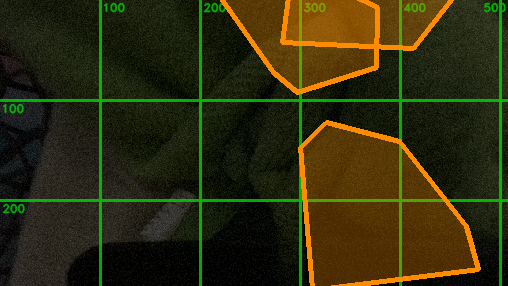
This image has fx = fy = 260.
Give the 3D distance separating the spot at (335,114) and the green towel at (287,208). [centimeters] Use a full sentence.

Going straight from the spot at (335,114) to the green towel at (287,208) covers 3.1 cm.

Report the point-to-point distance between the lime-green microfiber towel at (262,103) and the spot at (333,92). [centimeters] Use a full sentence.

The vector from the lime-green microfiber towel at (262,103) to the spot at (333,92) has a length of 2.6 cm.

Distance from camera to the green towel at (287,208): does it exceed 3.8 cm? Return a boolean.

True

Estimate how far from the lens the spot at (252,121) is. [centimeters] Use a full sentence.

From where the picture was taken, the spot at (252,121) is about 9.4 cm away.

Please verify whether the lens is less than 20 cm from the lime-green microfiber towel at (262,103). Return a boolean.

True

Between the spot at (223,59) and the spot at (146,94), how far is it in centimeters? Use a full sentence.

Measured in 3D, the distance from the spot at (146,94) to the spot at (223,59) is 3.1 cm.

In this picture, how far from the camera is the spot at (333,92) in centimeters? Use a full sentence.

The depth of the spot at (333,92) is 7.4 cm.

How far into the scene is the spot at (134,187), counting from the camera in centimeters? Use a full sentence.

The photo places the spot at (134,187) at a depth of 10.8 cm.

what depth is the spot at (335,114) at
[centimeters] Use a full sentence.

As far as I can tell, the spot at (335,114) is 7.7 cm from the camera.

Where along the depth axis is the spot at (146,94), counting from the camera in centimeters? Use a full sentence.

The z-distance from the camera to the spot at (146,94) is 9.5 cm.

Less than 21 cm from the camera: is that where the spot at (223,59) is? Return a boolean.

True

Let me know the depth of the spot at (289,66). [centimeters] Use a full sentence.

The spot at (289,66) appears at a camera distance of 7.8 cm.

